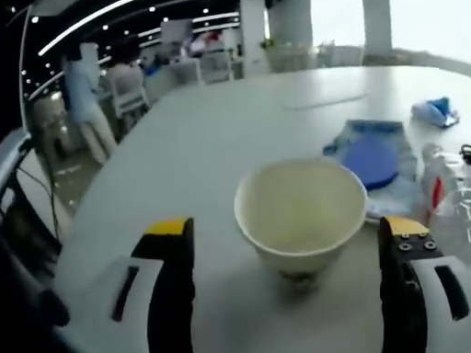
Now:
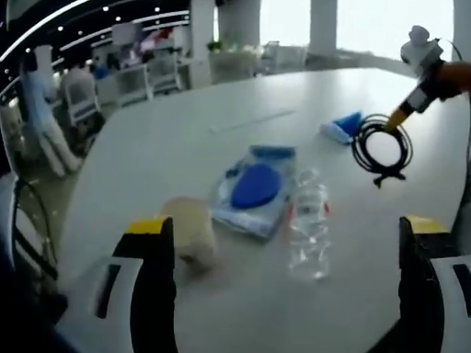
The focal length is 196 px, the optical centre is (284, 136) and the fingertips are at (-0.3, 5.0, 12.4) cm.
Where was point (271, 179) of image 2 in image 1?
[387, 156]
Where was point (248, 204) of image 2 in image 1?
[368, 185]
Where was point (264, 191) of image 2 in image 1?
[384, 169]
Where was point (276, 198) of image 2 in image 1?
[399, 177]
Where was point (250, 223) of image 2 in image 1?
[381, 210]
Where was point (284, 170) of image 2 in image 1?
[397, 146]
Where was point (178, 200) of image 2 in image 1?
[277, 168]
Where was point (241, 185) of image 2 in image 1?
[349, 162]
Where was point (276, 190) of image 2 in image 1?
[396, 169]
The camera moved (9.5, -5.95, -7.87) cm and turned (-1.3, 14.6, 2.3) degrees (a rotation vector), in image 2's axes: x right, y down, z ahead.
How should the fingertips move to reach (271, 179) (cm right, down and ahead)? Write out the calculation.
Match in image 1: (387, 156)
Lens distortion: too large to triangulate
Depth ≈ 34.0 cm
Right of the camera ≈ -2.2 cm
Down from the camera ≈ 7.6 cm
From the fingertips = (right, down, depth) - fingertips = (-2.2, 7.6, 34.0) - (-0.3, 5.0, 12.4) = (-1.9, 2.6, 21.6) cm
Between the fingers? no
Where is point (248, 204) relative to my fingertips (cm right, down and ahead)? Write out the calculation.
Match in image 1: (368, 185)
Lens distortion: too large to triangulate
Depth ≈ 28.5 cm
Right of the camera ≈ -5.5 cm
Down from the camera ≈ 10.4 cm
From the fingertips = (right, down, depth) - fingertips = (-5.5, 10.4, 28.5) - (-0.3, 5.0, 12.4) = (-5.2, 5.4, 16.1) cm
Between the fingers? no
